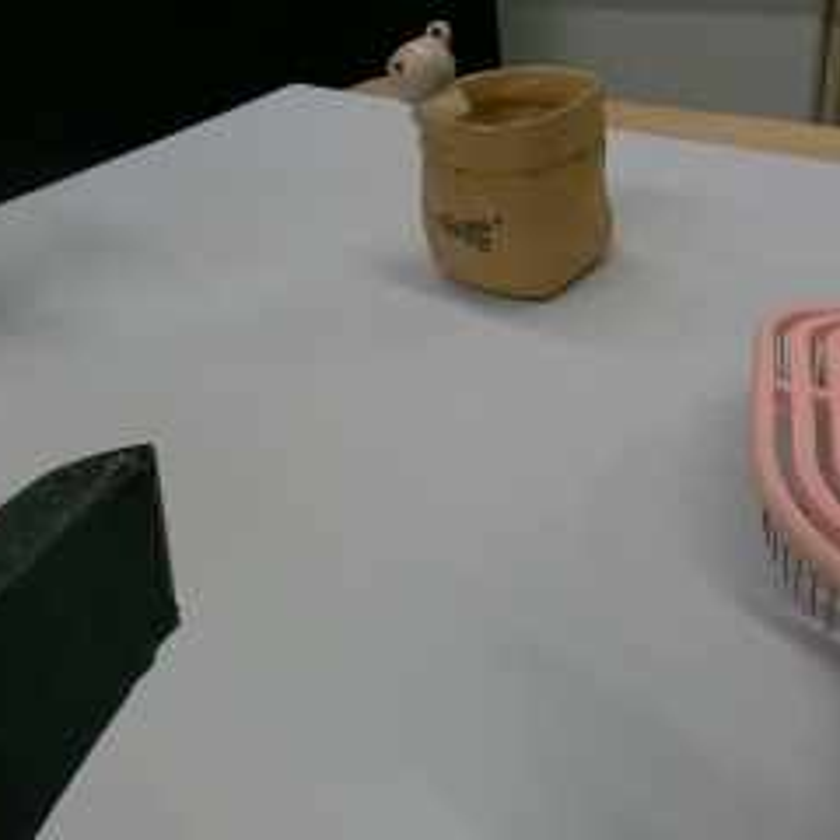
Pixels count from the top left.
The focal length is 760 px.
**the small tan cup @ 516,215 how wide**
7.4 cm.

